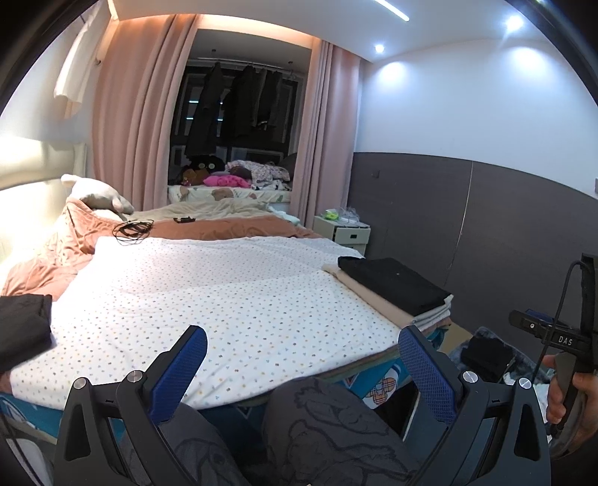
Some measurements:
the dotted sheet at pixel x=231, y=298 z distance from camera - 64.4 centimeters
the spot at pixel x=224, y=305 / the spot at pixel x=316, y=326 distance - 25.6 centimeters
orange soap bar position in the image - not in view
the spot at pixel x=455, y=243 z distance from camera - 139.4 centimeters
